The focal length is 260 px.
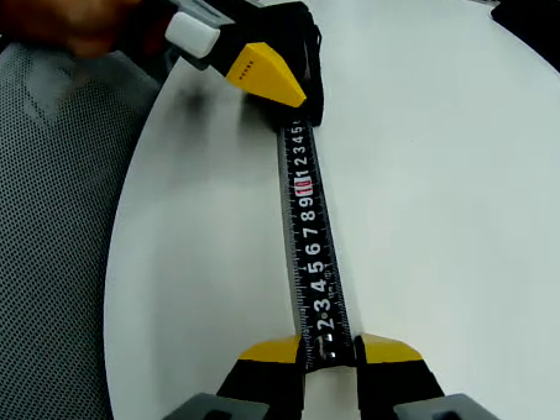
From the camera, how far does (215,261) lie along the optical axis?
0.513ft

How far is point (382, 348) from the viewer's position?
0.084m

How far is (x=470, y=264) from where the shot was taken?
12.1 centimetres

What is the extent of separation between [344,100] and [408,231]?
0.123m

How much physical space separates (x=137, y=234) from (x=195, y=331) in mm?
89

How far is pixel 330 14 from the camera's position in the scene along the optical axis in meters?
0.307

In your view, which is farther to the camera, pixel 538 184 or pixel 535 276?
pixel 538 184

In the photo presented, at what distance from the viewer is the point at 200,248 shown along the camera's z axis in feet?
0.533

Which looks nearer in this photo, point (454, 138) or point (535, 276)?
point (535, 276)

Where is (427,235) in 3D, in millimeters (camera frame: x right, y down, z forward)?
(85, 15, 136)

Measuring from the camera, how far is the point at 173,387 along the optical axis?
12.4 centimetres

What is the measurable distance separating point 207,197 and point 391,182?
125mm

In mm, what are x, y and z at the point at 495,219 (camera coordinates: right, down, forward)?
(138, 6, 129)

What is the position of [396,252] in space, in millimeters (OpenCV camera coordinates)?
(65, 24, 136)

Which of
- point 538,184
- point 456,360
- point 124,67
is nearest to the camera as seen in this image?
point 456,360

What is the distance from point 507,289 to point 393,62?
9.18 inches

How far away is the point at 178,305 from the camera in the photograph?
148 mm

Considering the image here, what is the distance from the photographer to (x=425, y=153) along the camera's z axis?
162 millimetres

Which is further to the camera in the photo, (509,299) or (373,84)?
(373,84)

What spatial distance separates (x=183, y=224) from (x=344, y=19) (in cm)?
33.7

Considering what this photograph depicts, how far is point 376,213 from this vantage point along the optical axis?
0.150 meters

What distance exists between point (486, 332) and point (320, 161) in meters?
0.153

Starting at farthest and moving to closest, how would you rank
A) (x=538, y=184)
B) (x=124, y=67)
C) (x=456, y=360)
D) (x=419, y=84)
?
(x=124, y=67) → (x=419, y=84) → (x=538, y=184) → (x=456, y=360)
